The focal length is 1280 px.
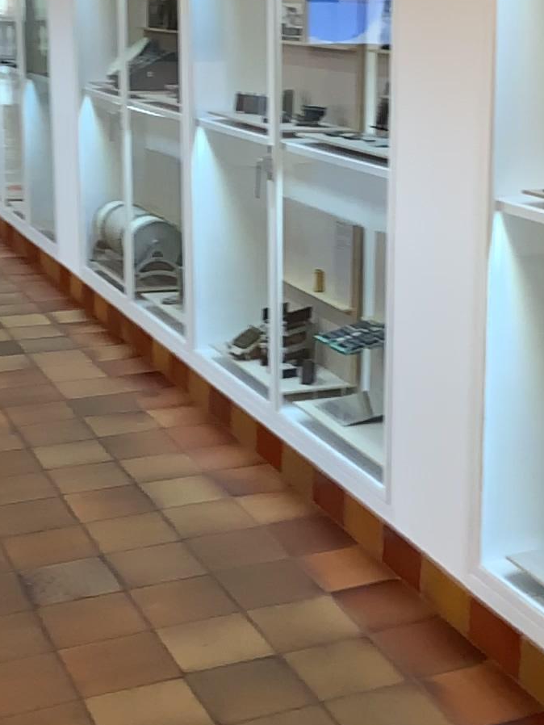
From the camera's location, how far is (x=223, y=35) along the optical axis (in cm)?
473

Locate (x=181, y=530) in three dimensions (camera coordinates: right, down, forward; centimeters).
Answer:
(-28, 51, 403)

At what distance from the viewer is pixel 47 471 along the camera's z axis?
4501 millimetres

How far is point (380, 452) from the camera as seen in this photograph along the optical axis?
12.9ft

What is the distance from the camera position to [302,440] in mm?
4348

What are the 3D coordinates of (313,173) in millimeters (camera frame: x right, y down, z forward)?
(136, -612, 4146)

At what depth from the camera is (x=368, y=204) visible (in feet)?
13.1

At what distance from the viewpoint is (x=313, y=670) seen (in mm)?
3239

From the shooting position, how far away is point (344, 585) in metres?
3.67

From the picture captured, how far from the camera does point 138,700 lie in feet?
10.2

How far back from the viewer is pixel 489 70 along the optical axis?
308 centimetres
